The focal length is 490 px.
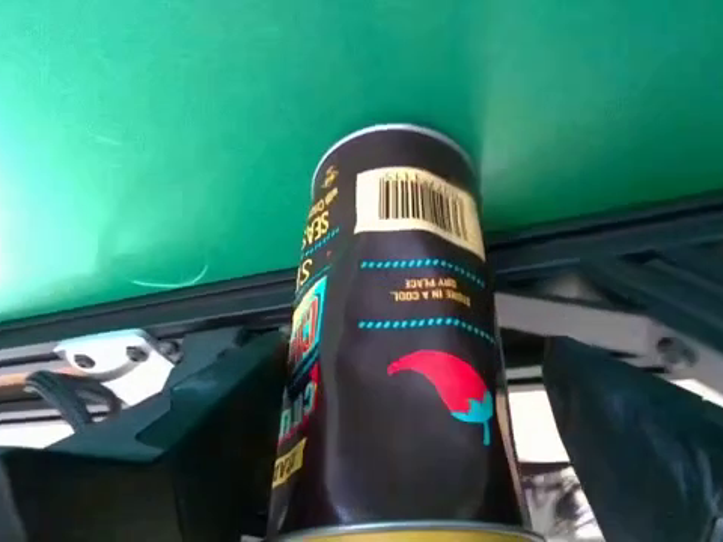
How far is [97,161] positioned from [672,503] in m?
0.17

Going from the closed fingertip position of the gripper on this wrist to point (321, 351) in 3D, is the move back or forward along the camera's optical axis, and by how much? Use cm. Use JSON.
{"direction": "back", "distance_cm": 1.8}

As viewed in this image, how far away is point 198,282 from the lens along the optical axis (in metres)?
0.20

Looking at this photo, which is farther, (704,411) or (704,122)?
(704,122)

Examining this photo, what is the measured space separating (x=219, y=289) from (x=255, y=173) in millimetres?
60

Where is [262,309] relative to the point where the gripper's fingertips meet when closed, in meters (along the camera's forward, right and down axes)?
(0.070, -0.048, -0.006)

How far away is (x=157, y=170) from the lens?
0.16m

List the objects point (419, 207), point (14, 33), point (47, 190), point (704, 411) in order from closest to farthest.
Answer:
point (704, 411) → point (419, 207) → point (14, 33) → point (47, 190)

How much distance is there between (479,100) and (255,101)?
0.199 ft

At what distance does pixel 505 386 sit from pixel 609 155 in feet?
0.25

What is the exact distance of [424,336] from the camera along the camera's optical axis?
88 mm

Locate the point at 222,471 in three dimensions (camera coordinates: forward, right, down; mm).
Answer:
(72, -21, 30)

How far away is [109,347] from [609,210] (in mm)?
193

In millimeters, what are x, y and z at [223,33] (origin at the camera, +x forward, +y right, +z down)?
(122, -34, -59)

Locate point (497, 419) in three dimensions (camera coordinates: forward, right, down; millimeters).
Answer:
(85, 24, 26)

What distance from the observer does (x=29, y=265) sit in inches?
8.02

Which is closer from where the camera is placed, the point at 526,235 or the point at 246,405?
the point at 246,405

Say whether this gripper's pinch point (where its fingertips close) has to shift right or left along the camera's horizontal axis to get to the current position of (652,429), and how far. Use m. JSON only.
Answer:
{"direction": "right", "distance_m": 0.030}

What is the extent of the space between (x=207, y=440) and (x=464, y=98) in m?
0.10

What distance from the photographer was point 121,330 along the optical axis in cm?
19.9

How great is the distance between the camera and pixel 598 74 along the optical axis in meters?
0.12

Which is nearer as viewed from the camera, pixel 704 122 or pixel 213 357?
pixel 704 122

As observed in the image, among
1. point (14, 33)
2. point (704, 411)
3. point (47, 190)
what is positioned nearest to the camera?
point (704, 411)

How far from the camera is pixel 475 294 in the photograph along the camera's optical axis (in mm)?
101

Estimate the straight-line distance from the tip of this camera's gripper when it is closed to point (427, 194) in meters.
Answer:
0.04

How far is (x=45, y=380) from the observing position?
190mm

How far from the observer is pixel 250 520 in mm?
83
